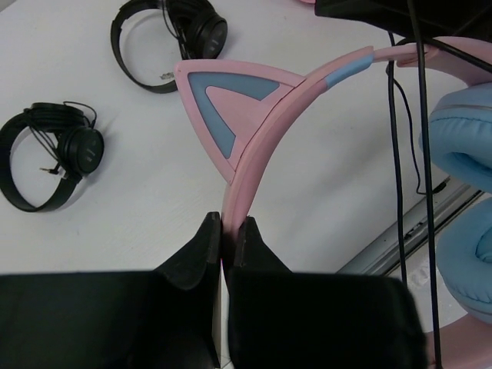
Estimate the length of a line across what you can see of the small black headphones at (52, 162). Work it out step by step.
True size ~ 14.7 cm
Edge pixels: (52, 104), (52, 209)
Size in pixels = 209 - 104 = 105 px
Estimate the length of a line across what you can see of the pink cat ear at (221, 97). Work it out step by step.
True size ~ 3.7 cm
Edge pixels: (176, 65), (260, 125)
Size in pixels = sqrt((260 - 176)**2 + (125 - 65)**2) = 103 px
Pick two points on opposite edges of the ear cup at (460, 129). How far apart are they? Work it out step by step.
True size ~ 4.6 cm
Edge pixels: (460, 91), (460, 178)
Size in pixels = 178 - 91 = 87 px
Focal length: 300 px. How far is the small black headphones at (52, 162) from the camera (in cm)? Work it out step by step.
Depth = focal length * true size / size in pixels = 300 * 14.7 / 105 = 42.0 cm
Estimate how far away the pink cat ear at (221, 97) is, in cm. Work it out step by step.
Depth = focal length * true size / size in pixels = 300 * 3.7 / 103 = 10.8 cm
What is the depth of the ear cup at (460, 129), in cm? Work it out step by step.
Depth = focal length * true size / size in pixels = 300 * 4.6 / 87 = 15.9 cm
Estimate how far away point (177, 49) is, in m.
0.48
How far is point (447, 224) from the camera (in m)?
0.40
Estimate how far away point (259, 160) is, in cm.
11.8
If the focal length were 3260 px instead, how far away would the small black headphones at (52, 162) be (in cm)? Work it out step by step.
Depth = focal length * true size / size in pixels = 3260 * 14.7 / 105 = 456.4 cm
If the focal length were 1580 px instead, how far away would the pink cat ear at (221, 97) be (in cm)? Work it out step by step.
Depth = focal length * true size / size in pixels = 1580 * 3.7 / 103 = 56.8 cm
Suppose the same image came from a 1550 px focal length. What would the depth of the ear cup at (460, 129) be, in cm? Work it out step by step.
Depth = focal length * true size / size in pixels = 1550 * 4.6 / 87 = 82.0 cm
